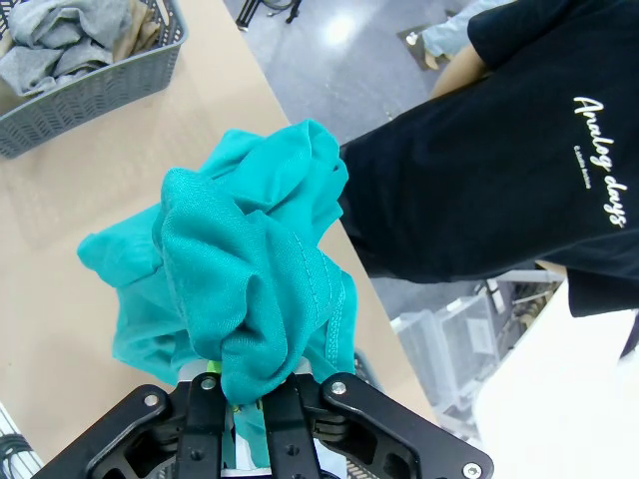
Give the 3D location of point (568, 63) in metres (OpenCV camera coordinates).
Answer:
(0.283, -0.207, 0.303)

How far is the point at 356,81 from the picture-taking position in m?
1.648

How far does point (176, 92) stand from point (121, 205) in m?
0.185

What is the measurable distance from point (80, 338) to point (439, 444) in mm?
473

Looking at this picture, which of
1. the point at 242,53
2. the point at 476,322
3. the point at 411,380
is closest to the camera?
the point at 242,53

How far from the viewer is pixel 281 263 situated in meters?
0.116

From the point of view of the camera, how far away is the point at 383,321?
584 mm

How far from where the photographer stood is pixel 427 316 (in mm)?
1590

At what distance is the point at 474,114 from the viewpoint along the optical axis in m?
0.422

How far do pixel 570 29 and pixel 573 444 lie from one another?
4.146 ft

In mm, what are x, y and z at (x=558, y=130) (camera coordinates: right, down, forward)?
(271, -131, 332)

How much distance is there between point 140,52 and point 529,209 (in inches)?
22.90

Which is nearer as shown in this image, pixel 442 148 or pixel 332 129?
pixel 442 148

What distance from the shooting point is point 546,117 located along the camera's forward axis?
1.115 ft

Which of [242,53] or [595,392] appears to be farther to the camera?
[595,392]

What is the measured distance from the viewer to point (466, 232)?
0.475 m

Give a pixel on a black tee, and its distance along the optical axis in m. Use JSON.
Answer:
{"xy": [519, 169], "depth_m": 0.385}

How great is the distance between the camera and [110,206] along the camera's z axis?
42.6 centimetres
